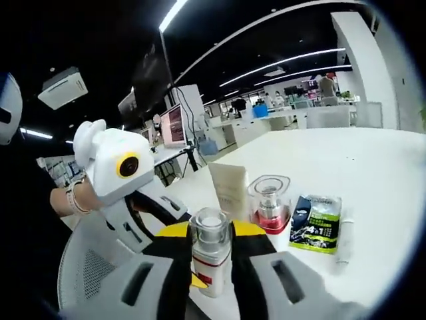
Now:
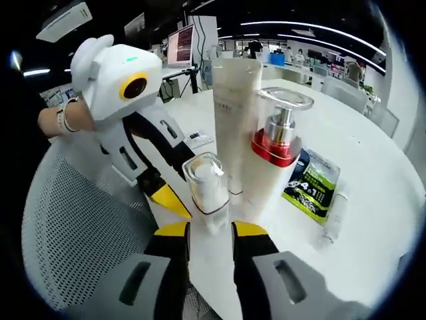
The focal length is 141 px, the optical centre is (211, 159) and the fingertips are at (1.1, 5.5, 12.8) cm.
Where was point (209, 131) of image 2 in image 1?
[212, 203]
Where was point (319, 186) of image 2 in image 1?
[324, 223]
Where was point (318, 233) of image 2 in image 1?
[332, 262]
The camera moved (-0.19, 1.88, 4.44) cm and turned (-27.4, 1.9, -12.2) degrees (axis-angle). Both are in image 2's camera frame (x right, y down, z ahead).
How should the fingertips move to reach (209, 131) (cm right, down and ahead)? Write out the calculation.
Match in image 1: (212, 203)
Lens distortion: small
Corrected for the turn = (212, 203) rotated by (27.4, -1.9, 12.2) degrees = (205, 133)
Disparity in x = 205 − 209 = -4 px, too small to triangulate
Estimated depth ≈ 36.0 cm
Right of the camera ≈ -0.7 cm
Down from the camera ≈ -7.2 cm
From the fingertips = (right, down, depth) − fingertips = (-0.7, -7.2, 36.0) − (1.1, 5.5, 12.8) = (-1.8, -12.7, 23.2) cm
Would closing now pinch that exact spot? no
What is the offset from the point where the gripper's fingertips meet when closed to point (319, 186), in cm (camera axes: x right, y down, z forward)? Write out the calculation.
Match in image 1: (324, 223)
Lens distortion: too large to triangulate
Estimated depth ≈ 19.7 cm
Right of the camera ≈ 19.5 cm
Down from the camera ≈ 4.9 cm
From the fingertips = (right, down, depth) − fingertips = (19.5, 4.9, 19.7) − (1.1, 5.5, 12.8) = (18.4, -0.6, 6.9) cm
Would closing now pinch that exact spot? no
